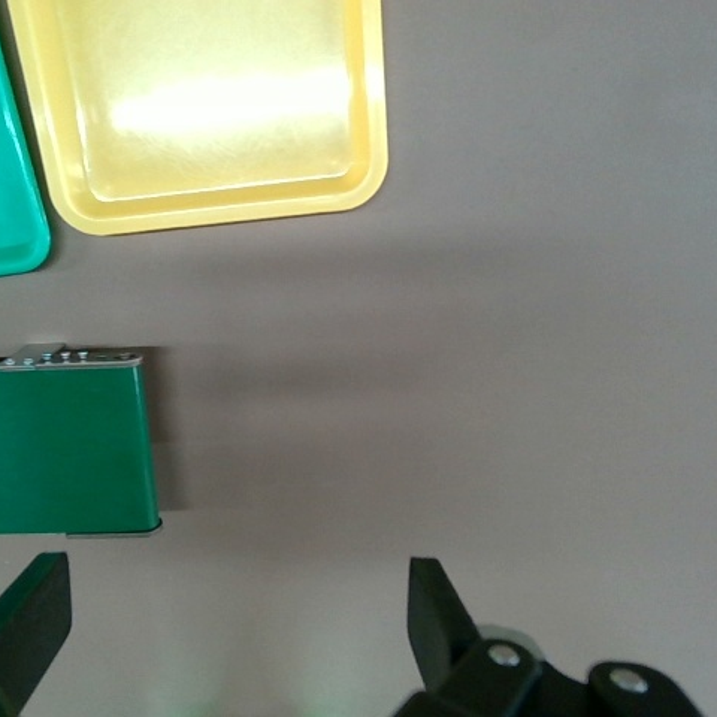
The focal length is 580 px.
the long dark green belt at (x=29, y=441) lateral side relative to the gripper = left
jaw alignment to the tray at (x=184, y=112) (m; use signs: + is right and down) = -0.06, -0.22
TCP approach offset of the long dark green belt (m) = 0.31
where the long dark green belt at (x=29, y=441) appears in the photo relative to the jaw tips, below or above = above
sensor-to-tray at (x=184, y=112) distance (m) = 0.46
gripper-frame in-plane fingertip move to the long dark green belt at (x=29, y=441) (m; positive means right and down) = -0.20, 0.04
